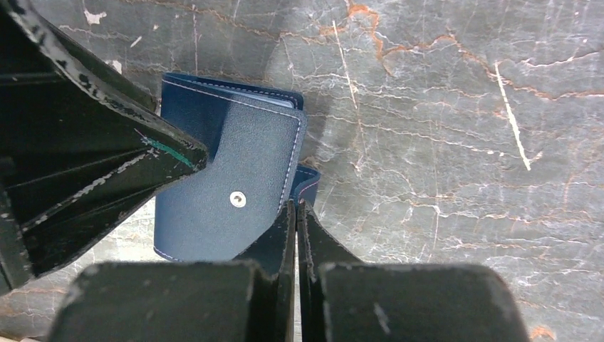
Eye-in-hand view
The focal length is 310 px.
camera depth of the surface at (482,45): 0.16 m
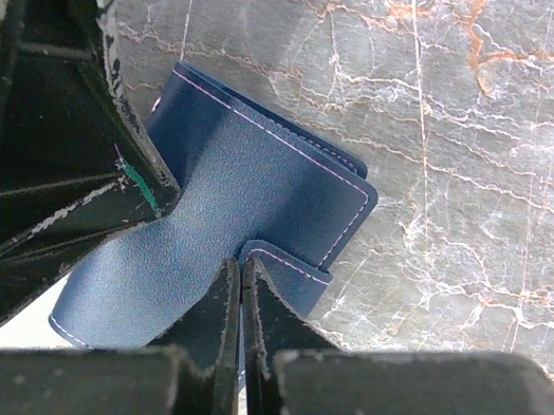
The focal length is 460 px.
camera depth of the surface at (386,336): 0.18 m
